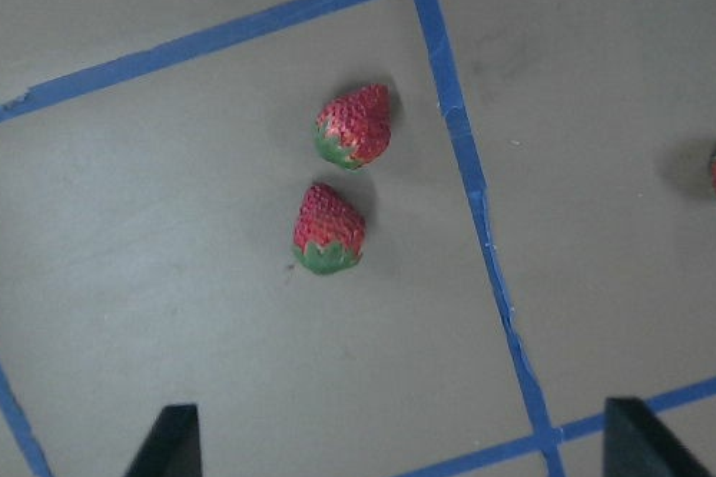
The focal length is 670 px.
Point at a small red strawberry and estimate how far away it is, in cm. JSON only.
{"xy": [331, 225], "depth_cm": 28.0}
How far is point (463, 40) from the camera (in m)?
0.290
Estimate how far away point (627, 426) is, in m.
0.133
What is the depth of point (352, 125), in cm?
27.0
